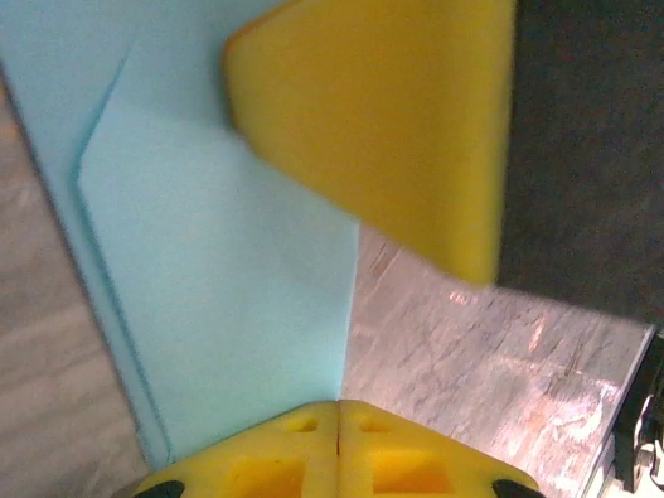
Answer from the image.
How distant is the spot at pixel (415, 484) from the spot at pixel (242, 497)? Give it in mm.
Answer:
approx. 25 mm
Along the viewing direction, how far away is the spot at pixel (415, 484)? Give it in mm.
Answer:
approx. 73 mm
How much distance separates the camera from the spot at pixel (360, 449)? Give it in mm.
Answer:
approx. 72 mm
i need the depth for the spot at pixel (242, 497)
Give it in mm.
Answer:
approx. 71 mm
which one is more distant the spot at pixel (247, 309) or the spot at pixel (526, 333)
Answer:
the spot at pixel (526, 333)
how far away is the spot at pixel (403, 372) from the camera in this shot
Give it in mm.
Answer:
approx. 114 mm
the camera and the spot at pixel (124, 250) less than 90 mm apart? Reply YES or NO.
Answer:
YES
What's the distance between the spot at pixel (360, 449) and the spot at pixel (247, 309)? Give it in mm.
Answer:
approx. 27 mm
